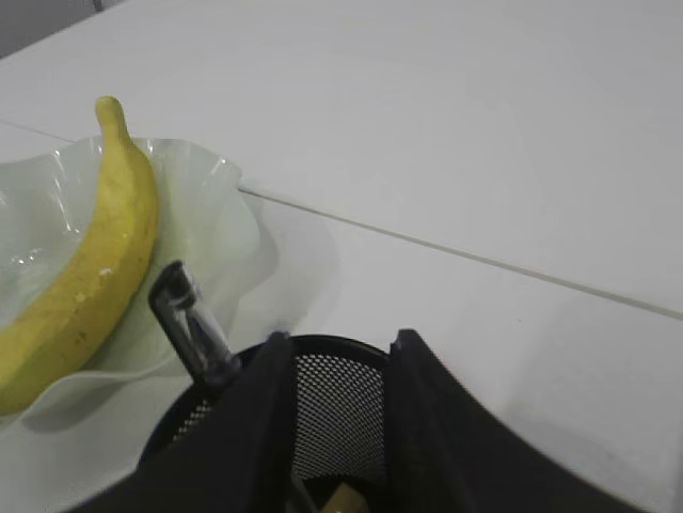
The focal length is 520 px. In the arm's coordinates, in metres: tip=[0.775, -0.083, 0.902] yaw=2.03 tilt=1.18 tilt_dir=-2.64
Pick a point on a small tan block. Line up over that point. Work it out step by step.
Small tan block: at (348, 496)
Where the gripper would land: (361, 504)
Gap right in the image ≈ -0.005 m
Gap up in the image ≈ 0.003 m
Image right, in the arm's axes = (cos(yaw), sin(yaw)) = (cos(2.03), sin(2.03)) = (-0.443, 0.896)
Image up, in the arm's axes = (-sin(yaw), cos(yaw)) = (-0.896, -0.443)
Move = gap right × image right + gap up × image up = -0.005 × (-0.443, 0.896) + 0.003 × (-0.896, -0.443) = (0.000, -0.006) m
New position = tip + move = (0.775, -0.083) + (0.000, -0.006) = (0.775, -0.089) m
Length of the move = √(0.000² + (-0.006)²) = 0.006 m
Already lined up (within 0.02 m)? 0.006 < 0.02, so yes
